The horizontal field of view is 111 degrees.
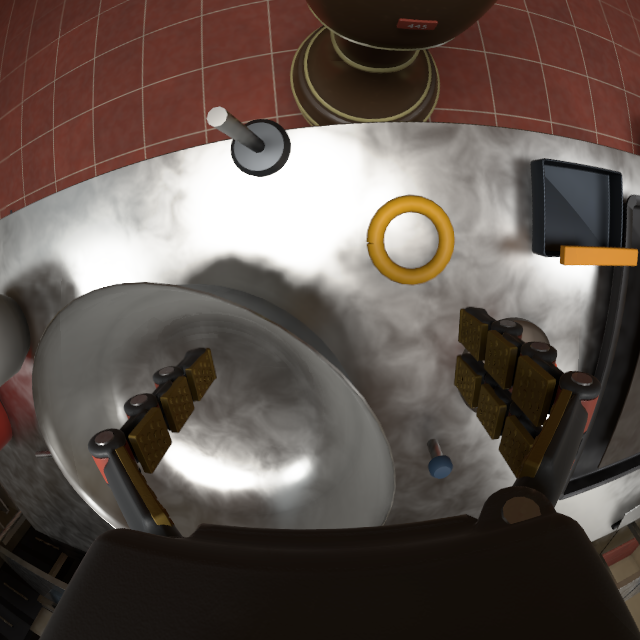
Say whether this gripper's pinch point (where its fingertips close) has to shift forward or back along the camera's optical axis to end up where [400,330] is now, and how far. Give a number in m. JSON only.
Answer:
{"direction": "forward", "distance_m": 0.233}

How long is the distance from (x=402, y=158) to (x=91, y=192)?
40.9cm

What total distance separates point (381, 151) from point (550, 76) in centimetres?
147.2

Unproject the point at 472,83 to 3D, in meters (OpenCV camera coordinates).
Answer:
(0.627, -0.973, 1.014)

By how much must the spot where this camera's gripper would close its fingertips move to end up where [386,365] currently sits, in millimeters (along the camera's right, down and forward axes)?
(78, 40, 250)

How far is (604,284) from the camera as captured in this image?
14.21 inches

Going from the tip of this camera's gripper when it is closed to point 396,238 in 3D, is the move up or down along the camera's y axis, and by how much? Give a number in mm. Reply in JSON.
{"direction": "up", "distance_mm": 113}

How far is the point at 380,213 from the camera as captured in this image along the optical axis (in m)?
0.339

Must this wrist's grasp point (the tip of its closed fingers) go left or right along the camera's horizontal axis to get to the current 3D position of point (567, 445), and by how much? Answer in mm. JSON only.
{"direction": "right", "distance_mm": 53}

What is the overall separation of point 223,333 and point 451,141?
36.5 centimetres

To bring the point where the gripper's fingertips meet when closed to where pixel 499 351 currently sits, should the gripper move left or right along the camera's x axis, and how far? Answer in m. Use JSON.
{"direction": "right", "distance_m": 0.063}

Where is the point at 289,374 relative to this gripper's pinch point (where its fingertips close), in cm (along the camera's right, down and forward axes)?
(-4.7, 5.2, 25.8)

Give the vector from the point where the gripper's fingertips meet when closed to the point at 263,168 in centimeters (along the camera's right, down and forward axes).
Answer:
(-6.9, -18.4, 16.2)

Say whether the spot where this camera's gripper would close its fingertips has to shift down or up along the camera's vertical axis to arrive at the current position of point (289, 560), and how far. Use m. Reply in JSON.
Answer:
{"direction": "down", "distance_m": 0.017}

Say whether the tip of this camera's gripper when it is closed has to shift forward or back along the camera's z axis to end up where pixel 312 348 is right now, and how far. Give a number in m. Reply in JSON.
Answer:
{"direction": "forward", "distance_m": 0.071}

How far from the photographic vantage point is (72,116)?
1098 mm

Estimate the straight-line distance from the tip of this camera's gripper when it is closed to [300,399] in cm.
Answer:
28.6

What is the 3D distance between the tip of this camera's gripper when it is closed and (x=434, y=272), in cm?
23.5

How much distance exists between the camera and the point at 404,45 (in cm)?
43.6

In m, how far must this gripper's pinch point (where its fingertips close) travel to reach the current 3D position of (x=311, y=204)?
0.241
